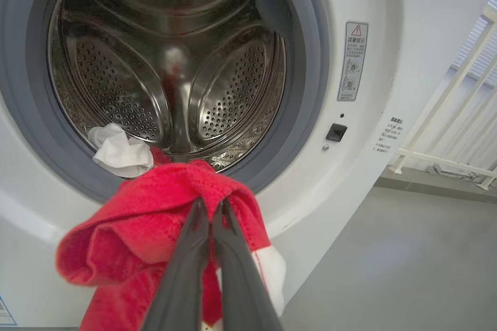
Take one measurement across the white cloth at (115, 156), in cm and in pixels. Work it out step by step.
Real size ≈ 5.0 cm
Edges: (107, 169), (128, 138)
Size in the image = √((128 − 107)² + (169 − 138)²) = 37 px
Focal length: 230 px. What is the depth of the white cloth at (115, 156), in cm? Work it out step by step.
Distance = focal length × real size / size in the image = 230 × 5.0 / 37 = 31.1 cm
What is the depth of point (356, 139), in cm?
27.7
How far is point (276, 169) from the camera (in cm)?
28.7
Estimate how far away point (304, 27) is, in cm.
20.6
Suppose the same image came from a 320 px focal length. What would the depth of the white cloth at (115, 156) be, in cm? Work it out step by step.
Distance = focal length × real size / size in the image = 320 × 5.0 / 37 = 43.2 cm
